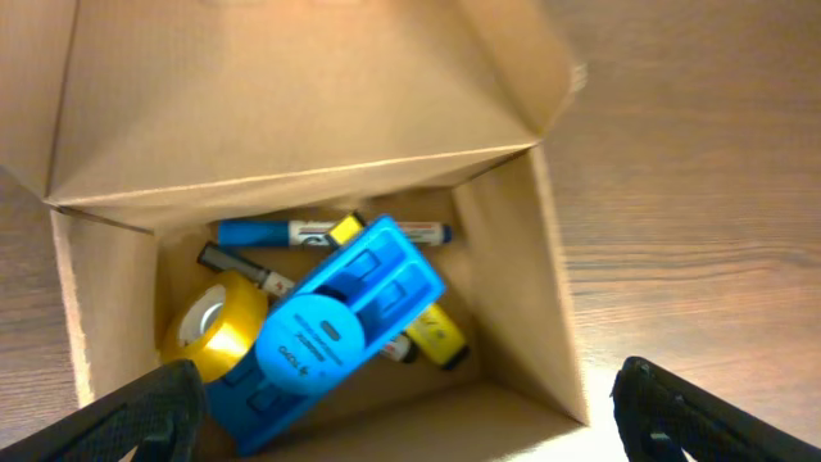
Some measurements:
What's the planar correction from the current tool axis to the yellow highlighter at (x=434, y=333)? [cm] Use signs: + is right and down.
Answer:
1.4, 9.4
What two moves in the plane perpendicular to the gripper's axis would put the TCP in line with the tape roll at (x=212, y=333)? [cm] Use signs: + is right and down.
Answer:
-9.0, 5.2
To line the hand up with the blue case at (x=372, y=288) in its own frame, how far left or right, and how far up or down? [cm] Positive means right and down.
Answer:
-1.9, 4.8
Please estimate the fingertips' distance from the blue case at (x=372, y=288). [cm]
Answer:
12.0
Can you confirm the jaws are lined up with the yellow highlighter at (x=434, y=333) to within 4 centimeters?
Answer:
Nope.
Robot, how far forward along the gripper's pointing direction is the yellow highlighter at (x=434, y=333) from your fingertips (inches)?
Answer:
5.1
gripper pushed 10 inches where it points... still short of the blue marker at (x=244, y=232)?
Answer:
Nope.
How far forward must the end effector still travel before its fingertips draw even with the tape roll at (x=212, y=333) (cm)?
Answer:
7.8
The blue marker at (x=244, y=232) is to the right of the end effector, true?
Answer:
Nope.
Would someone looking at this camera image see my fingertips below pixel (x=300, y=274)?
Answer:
Yep.
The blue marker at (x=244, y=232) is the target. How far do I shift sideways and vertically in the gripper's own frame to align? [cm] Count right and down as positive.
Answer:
-9.3, 3.0
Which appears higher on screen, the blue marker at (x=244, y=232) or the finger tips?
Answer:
The blue marker at (x=244, y=232).
